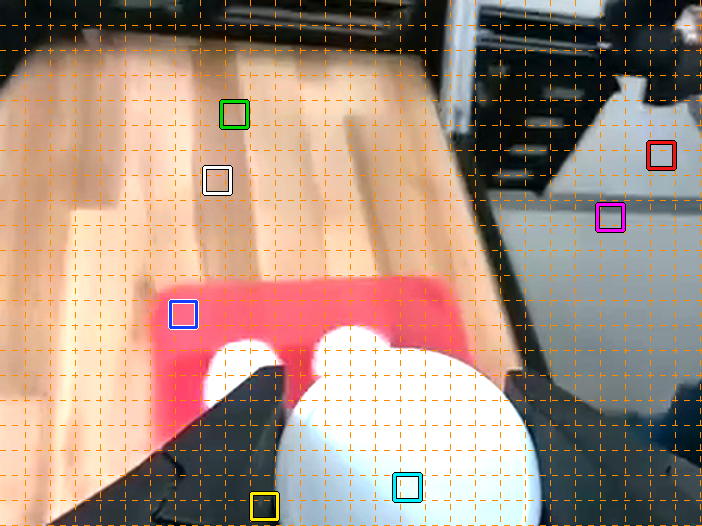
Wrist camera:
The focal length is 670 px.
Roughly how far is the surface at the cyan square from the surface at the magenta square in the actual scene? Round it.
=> roughly 194cm
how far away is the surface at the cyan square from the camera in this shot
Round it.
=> Maybe 8cm.
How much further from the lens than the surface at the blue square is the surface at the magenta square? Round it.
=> Around 148cm deeper.
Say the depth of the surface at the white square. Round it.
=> Approximately 53cm.
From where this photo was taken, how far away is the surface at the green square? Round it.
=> 57cm from the camera.
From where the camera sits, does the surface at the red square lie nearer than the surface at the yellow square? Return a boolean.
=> False
